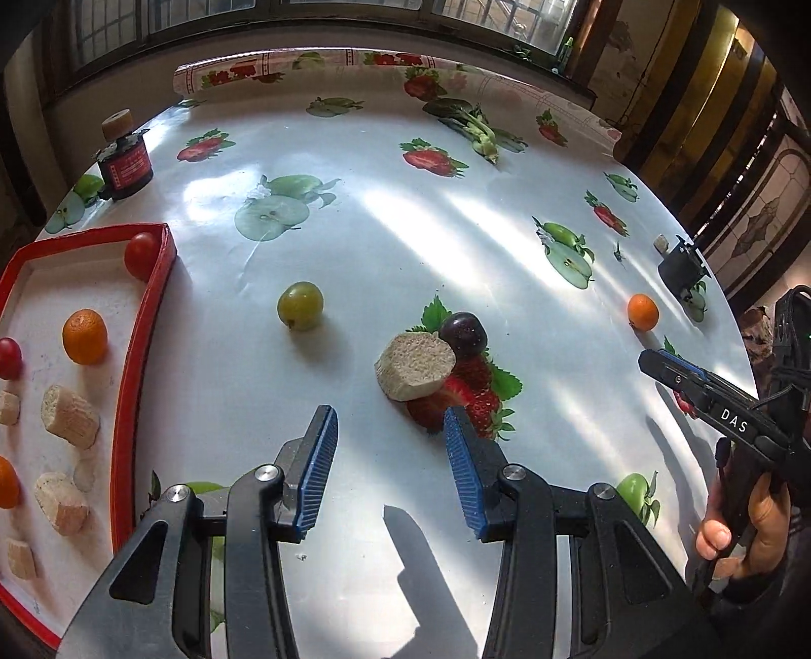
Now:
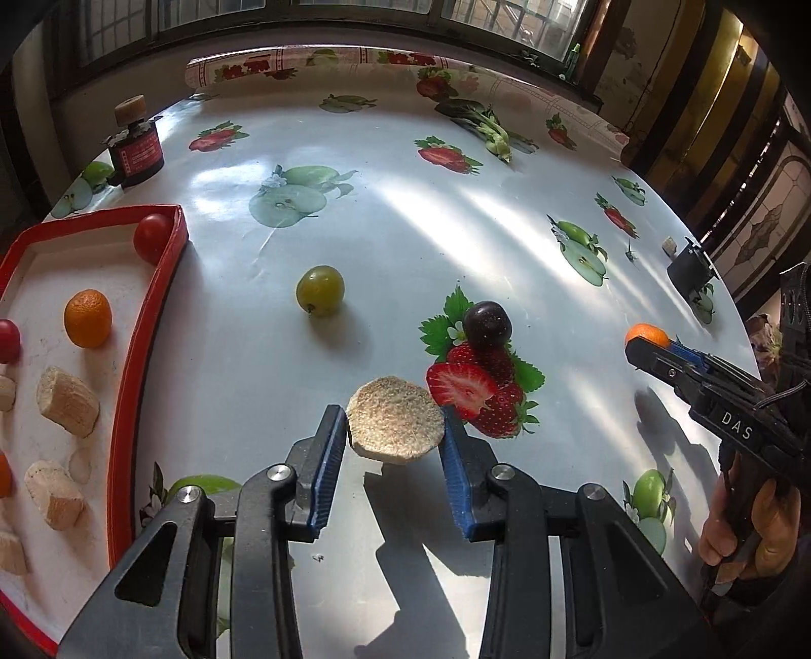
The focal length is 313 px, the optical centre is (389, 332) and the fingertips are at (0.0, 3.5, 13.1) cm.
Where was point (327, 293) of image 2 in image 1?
[306, 309]
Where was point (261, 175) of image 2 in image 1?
[246, 186]
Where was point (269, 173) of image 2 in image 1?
[255, 184]
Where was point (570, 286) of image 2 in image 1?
[554, 290]
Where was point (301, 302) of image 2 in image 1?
[282, 317]
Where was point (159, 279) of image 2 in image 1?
[150, 297]
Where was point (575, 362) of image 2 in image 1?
[555, 368]
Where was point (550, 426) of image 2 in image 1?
[526, 433]
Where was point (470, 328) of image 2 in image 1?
[446, 339]
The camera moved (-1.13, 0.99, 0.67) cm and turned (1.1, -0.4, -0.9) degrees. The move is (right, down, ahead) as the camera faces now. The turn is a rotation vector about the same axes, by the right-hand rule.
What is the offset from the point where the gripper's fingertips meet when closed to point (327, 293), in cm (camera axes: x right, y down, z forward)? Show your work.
Match in image 1: (306, 309)
Lens distortion: small
Without the rotation = (306, 309) rotated by (-1.1, 0.4, 0.9) degrees = (309, 314)
Parallax in y = 314 - 293 = 21 px
Pixels from centre = 314 - 332 = -18 px
Depth = (focal length * move down - pixels from centre * move ahead) / parallax = (313 * 0.99 - (-18) * 0.67) / 21 = (309.87 - (-12.06)) / 21 = 321.93 / 21 = 15.3 cm
Right of the camera = (x - centre x) * depth / focal length = (327 - 389) * 15.3 / 313 = -3.0 cm
Down from the camera = (y - centre y) * depth / focal length = (293 - 332) * 15.3 / 313 = -1.9 cm
Offset = (right, down, depth) - fingertips = (-3.0, -1.9, 15.3) - (0.0, 3.5, 13.1) = (-3.0, -5.4, 2.2) cm
Between the fingers? no
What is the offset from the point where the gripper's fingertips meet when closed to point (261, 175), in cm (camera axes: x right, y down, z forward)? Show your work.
Match in image 1: (246, 186)
Lens distortion: large, but it mostly cancels out here
Without the rotation = (246, 186) rotated by (-1.1, 0.4, 0.9) degrees = (252, 192)
Parallax in y = 192 - 175 = 17 px
Pixels from centre = 192 - 332 = -140 px
Depth = (focal length * move down - pixels from centre * move ahead) / parallax = (313 * 0.99 - (-140) * 0.67) / 17 = (309.87 - (-93.8)) / 17 = 403.67 / 17 = 23.7 cm
Right of the camera: about -11.5 cm
Down from the camera: about -14.0 cm
Offset = (right, down, depth) - fingertips = (-11.5, -14.0, 23.7) - (0.0, 3.5, 13.1) = (-11.5, -17.5, 10.6) cm
Between the fingers? no
